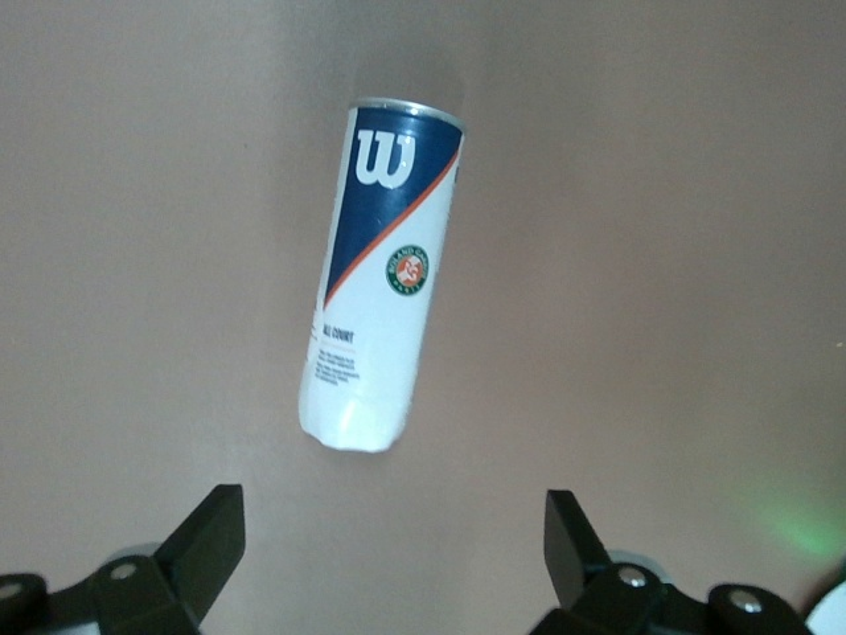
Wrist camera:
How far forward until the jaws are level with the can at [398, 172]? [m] 0.141 metres
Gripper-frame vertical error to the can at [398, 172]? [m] up: 0.137 metres
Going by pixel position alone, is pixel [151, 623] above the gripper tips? no
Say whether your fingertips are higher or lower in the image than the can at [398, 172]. lower
